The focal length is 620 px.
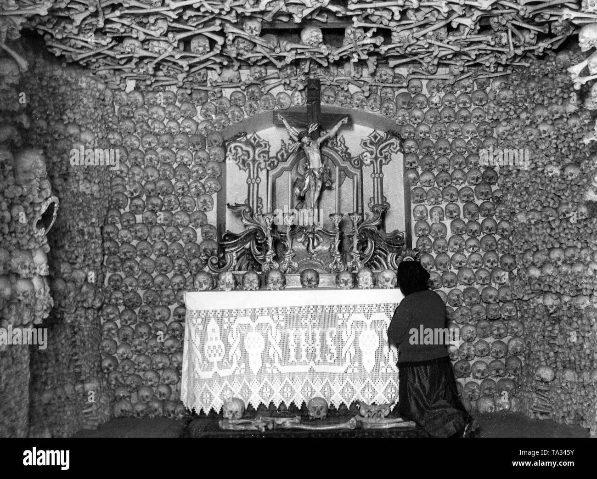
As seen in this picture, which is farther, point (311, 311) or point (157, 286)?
point (157, 286)

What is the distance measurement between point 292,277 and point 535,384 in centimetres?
266

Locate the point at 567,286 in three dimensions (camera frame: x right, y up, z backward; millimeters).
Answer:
(2497, -435, -5746)

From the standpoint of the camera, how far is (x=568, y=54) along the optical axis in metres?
5.91

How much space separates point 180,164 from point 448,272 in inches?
125

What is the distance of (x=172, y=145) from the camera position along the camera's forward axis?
6.87m

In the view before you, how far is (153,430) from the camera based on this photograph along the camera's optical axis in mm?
5926

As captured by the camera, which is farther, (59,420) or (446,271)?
(446,271)

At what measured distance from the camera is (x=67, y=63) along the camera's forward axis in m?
6.27

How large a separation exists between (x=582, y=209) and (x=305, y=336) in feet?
8.94

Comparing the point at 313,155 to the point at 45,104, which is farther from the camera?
the point at 313,155

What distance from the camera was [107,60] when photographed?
6.34 metres

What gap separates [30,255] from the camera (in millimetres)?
4738

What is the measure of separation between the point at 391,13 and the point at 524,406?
13.5ft

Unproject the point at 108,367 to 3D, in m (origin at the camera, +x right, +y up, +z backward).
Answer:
(-1.96, -1.32, -6.39)

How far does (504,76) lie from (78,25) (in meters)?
4.38

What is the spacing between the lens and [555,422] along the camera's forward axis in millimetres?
5906

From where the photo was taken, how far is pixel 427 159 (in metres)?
6.89

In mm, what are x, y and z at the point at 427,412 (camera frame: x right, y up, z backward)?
(1042, -1396, -5004)

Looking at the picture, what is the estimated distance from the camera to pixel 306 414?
5.57 metres

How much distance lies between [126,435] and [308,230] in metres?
2.70
